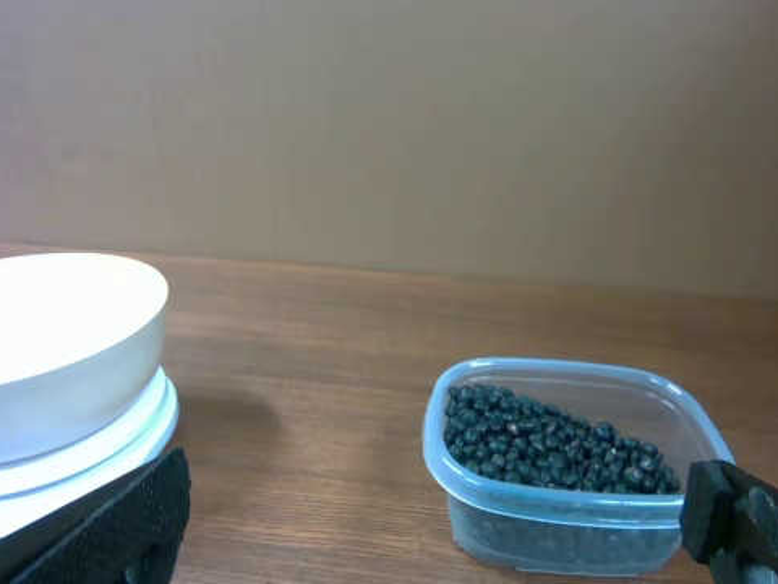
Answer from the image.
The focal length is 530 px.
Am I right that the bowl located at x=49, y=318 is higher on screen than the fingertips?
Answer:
Yes.
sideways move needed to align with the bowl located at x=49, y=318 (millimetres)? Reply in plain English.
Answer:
284 millimetres to the left, more or less.
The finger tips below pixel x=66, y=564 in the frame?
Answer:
No.
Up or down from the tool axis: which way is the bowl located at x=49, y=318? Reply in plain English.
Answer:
The gripper should go down.
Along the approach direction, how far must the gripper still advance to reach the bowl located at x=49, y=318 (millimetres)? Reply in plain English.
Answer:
Around 255 millimetres forward.
